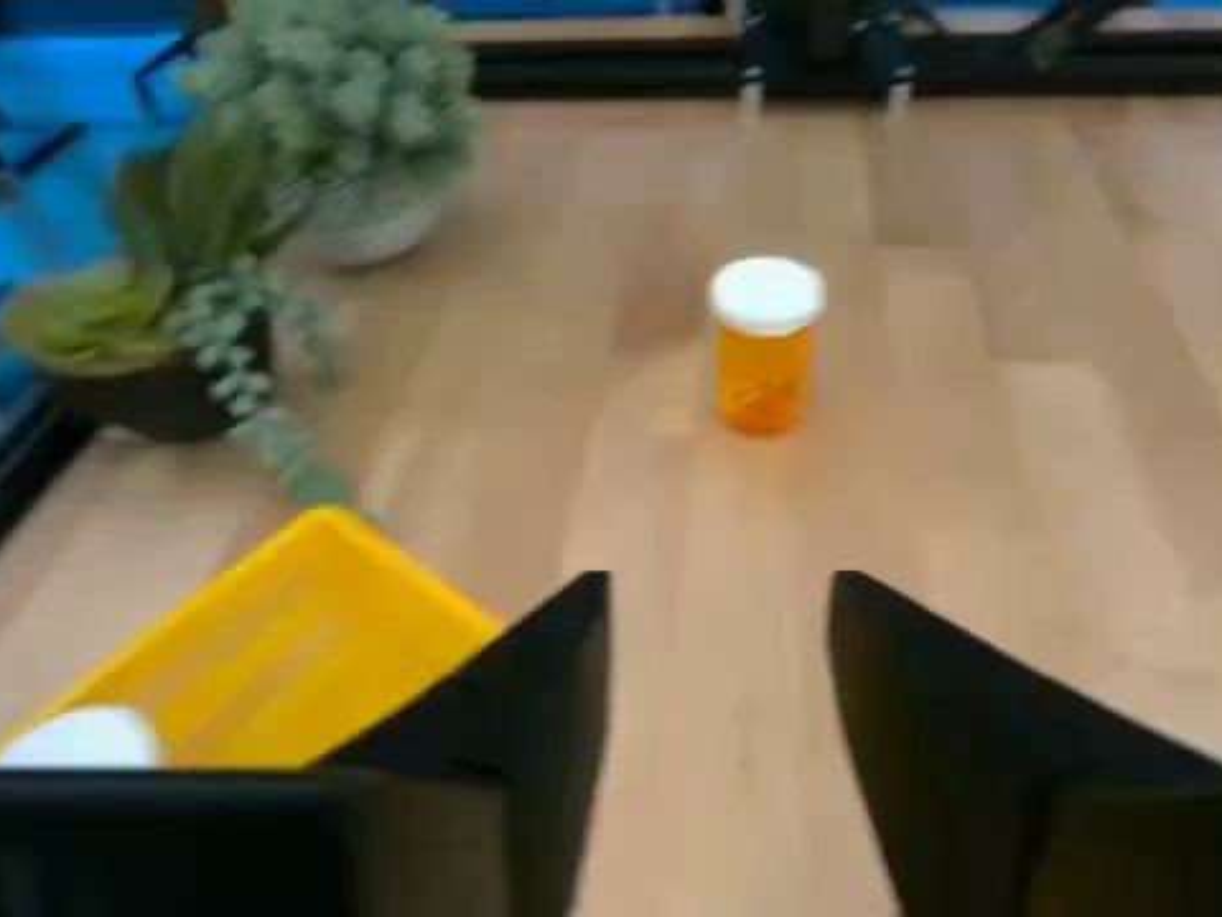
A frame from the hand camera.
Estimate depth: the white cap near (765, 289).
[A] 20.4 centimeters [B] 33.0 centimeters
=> [B]
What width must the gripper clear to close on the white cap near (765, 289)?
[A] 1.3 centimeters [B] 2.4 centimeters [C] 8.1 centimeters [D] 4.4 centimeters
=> [D]
